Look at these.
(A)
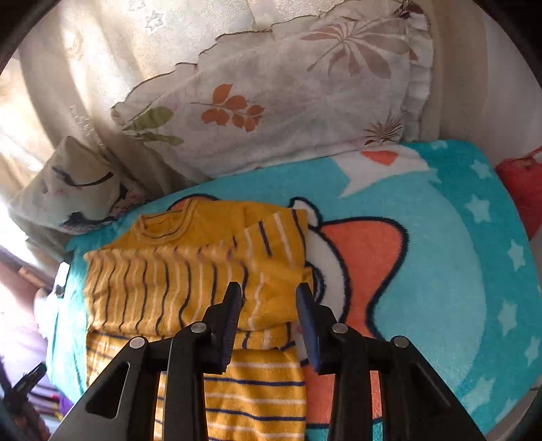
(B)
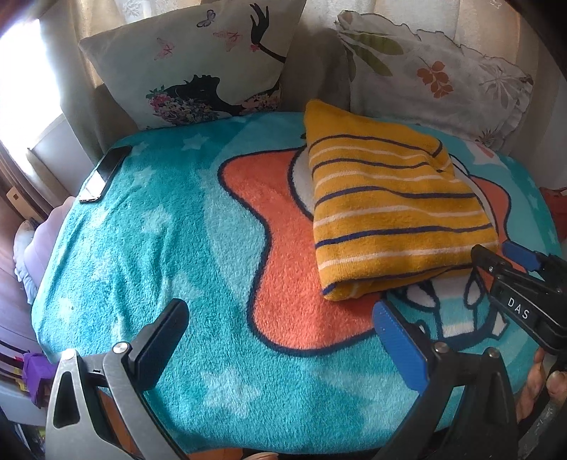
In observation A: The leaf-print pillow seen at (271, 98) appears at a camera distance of 22.0cm.
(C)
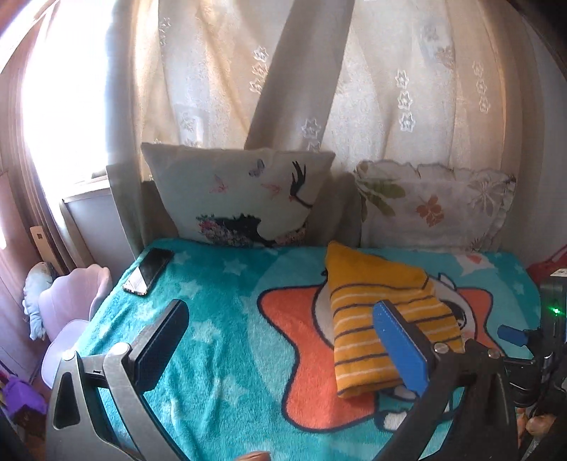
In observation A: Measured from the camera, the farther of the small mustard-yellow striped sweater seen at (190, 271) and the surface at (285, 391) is the small mustard-yellow striped sweater seen at (190, 271).
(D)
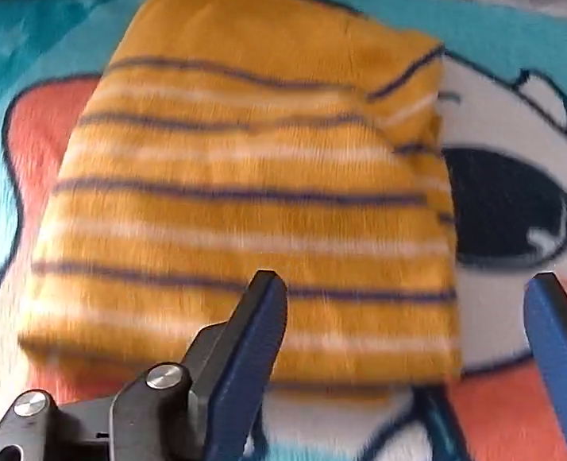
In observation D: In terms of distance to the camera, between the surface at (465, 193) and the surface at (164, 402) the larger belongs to the surface at (465, 193).
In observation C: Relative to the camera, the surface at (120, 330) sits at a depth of 31.4cm.
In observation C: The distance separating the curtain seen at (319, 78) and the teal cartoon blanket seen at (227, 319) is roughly 48.1cm.
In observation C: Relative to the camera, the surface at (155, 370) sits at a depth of 6.8cm.
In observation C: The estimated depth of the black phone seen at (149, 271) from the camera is 45.5cm.
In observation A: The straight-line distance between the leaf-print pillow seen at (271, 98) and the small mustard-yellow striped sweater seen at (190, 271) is 25.1cm.
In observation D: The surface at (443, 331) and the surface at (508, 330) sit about 6.0cm from each other.
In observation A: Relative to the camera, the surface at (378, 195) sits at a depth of 25.1cm.
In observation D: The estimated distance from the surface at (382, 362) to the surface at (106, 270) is 13.0cm.
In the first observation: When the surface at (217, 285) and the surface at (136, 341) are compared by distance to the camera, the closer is the surface at (136, 341).
